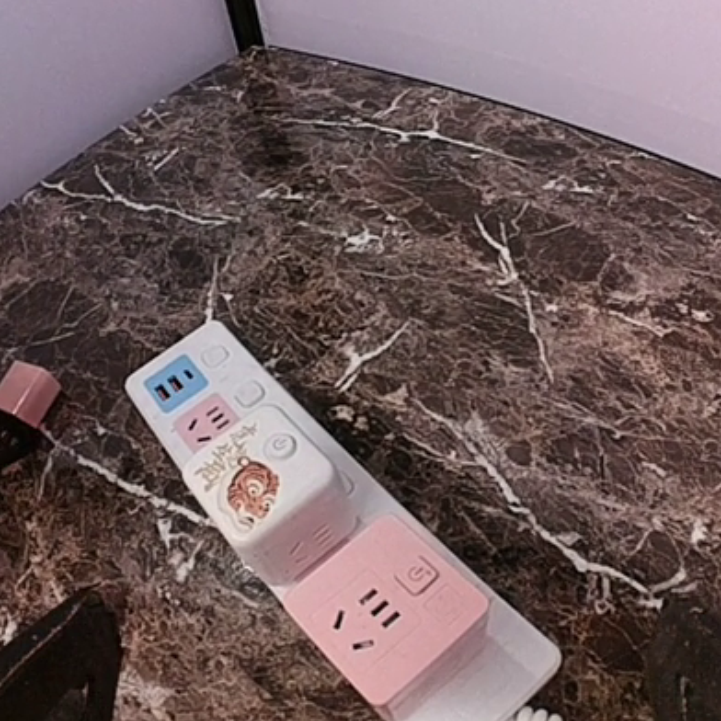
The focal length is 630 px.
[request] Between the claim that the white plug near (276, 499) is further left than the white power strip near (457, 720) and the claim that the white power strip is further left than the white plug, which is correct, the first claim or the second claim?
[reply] the first claim
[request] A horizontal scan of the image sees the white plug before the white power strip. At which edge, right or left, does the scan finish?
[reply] right
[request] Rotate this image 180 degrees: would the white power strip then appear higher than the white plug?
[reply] yes
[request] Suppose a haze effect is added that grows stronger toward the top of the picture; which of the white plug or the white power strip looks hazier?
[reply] the white plug
